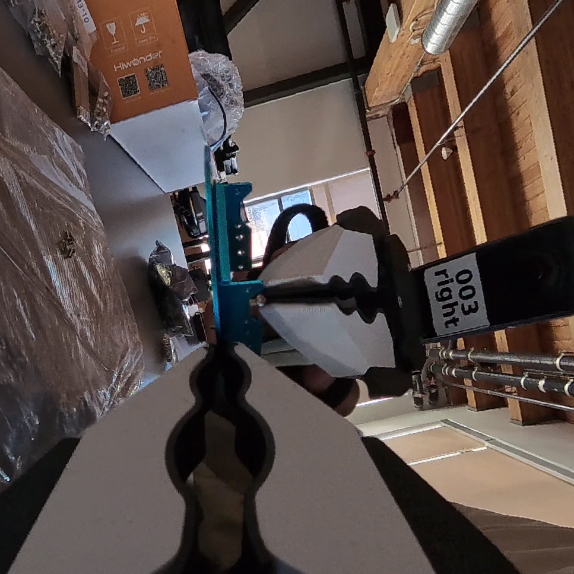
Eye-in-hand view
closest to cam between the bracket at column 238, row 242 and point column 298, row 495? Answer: point column 298, row 495
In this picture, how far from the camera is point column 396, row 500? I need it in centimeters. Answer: 7.9
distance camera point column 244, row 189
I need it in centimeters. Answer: 14.6
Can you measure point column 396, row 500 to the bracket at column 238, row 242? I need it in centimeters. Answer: 8.8
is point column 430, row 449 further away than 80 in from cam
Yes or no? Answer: Yes
